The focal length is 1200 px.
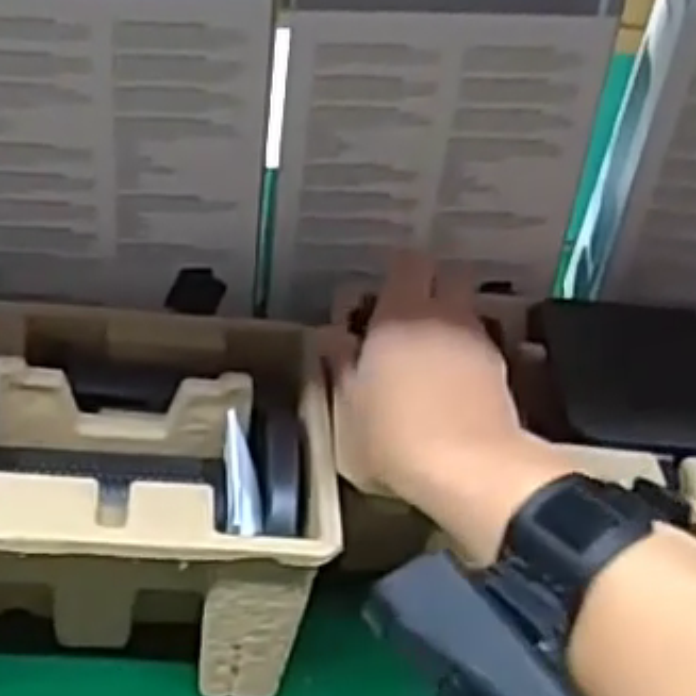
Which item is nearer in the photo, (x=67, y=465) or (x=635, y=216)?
(x=67, y=465)

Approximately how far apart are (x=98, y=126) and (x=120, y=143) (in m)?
0.012

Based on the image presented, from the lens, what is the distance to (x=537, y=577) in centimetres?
37.8

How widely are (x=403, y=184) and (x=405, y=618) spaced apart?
27.1cm

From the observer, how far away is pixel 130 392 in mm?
526

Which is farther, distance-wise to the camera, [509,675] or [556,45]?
[556,45]

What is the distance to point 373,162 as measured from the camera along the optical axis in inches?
22.63

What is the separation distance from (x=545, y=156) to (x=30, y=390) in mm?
271

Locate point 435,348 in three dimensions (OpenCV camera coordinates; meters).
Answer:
(0.033, 0.000, 0.459)

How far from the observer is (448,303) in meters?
0.496

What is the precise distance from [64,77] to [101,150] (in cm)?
3.7

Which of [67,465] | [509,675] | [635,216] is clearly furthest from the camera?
[635,216]

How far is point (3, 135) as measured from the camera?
54.4 cm

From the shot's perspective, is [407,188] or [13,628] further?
[407,188]

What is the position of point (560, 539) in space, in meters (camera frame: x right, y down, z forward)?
(0.065, 0.059, 0.372)

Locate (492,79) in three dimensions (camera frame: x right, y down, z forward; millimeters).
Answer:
(64, -120, 554)

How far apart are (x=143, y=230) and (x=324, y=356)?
0.396 ft

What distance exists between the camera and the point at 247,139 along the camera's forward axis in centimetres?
56.0

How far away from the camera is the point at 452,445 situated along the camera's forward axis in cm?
41.5

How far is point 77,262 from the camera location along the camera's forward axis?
1.943ft

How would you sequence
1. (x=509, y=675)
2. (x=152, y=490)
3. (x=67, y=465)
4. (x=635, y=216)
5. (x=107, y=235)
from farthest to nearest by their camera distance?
1. (x=635, y=216)
2. (x=107, y=235)
3. (x=67, y=465)
4. (x=152, y=490)
5. (x=509, y=675)

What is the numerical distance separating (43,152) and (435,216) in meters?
0.190

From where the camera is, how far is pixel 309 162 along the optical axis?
1.858 feet
